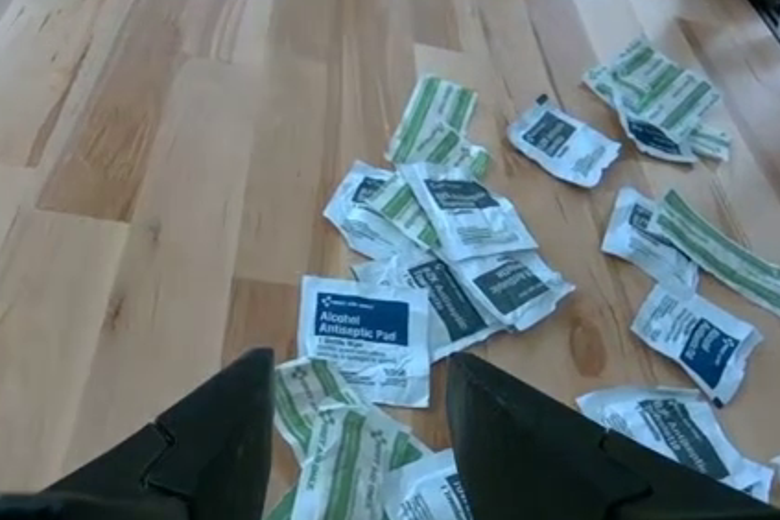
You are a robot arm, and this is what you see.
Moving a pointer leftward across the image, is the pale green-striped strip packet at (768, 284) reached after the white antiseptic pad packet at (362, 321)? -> No
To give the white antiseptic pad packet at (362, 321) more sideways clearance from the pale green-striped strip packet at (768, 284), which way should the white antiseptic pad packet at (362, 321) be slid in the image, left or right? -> Left
